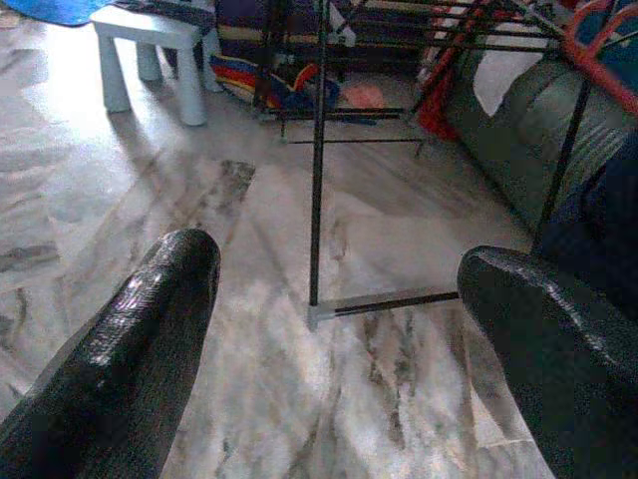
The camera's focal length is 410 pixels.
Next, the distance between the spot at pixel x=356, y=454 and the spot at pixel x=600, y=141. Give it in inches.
about 31.7 in

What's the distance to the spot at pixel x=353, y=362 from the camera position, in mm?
about 809 mm

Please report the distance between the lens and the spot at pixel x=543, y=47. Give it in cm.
about 85.6 cm

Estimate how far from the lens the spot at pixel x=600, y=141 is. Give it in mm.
about 863 mm

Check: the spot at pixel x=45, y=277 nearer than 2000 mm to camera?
yes

